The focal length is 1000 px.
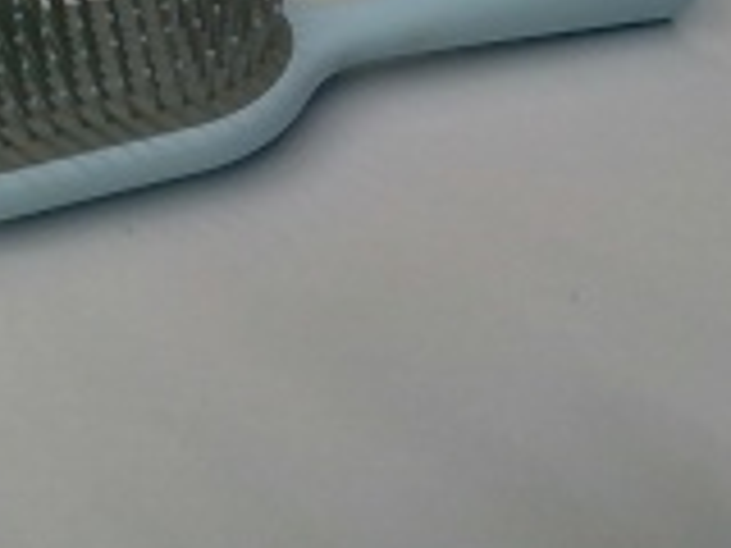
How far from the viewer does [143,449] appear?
19.5 cm

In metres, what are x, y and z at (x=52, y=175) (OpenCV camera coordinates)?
(-0.073, -0.023, 0.228)

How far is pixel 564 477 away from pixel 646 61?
13.0 cm

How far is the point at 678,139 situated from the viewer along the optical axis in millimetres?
246

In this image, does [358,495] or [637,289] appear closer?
[358,495]

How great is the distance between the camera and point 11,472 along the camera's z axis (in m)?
0.19

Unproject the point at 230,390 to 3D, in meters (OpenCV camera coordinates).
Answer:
(-0.028, 0.024, 0.204)

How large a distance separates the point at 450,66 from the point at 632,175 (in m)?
0.06

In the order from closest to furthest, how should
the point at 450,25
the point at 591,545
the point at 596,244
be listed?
1. the point at 591,545
2. the point at 596,244
3. the point at 450,25

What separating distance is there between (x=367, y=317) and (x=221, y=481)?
0.05 m

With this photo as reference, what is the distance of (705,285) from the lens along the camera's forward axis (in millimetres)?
216

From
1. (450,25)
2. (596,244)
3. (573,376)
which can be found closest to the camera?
(573,376)

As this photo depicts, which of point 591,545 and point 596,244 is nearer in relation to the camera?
point 591,545

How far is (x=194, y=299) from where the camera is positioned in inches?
8.68

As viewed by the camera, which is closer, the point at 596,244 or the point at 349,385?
the point at 349,385

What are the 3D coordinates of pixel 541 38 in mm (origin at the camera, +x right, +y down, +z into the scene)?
(48, -65, 276)

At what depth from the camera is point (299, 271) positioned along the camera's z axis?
22.4cm

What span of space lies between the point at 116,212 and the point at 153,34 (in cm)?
4.5

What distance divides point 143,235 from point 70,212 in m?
0.02

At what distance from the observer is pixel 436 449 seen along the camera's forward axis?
192 mm

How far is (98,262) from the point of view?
0.752ft

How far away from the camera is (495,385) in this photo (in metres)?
0.20

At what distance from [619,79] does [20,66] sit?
0.15m
